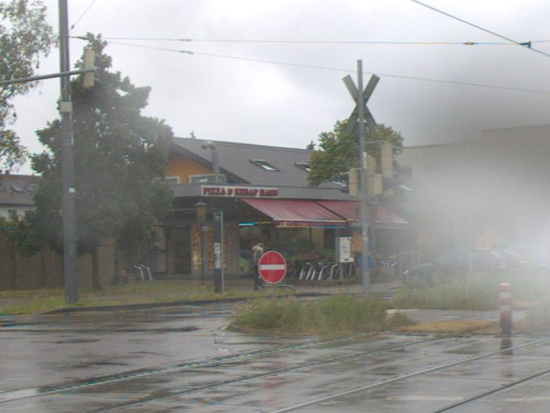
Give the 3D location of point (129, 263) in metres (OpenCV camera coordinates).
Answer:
(-5.55, 2.10, 42.50)

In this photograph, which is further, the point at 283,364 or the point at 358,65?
the point at 358,65

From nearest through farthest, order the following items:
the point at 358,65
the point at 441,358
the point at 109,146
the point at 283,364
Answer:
the point at 441,358, the point at 283,364, the point at 358,65, the point at 109,146

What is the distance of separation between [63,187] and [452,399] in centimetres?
2945

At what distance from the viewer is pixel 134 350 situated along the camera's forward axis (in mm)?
16444

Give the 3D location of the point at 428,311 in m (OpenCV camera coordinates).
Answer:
(3.33, 2.16, 23.45)

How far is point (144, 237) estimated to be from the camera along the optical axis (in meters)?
39.8

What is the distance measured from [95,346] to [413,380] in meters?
6.28

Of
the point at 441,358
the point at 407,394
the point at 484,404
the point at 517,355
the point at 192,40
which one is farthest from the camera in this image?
the point at 192,40

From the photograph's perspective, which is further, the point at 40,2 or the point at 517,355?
the point at 40,2

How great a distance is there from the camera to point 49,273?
44.2 meters

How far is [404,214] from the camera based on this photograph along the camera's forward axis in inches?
2170

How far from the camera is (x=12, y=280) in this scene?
43460 mm

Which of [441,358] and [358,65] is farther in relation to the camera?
[358,65]

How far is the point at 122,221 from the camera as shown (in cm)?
3853

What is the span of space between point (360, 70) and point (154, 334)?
7.62m

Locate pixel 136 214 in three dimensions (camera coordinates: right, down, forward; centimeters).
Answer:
(-482, 26, 3889)

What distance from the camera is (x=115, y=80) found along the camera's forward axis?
40193mm

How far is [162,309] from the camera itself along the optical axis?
32466 mm

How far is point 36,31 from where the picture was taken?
40.2m

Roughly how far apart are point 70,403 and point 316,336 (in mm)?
7857

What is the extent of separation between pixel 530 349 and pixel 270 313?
4.62m

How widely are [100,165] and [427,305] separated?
17.0 metres
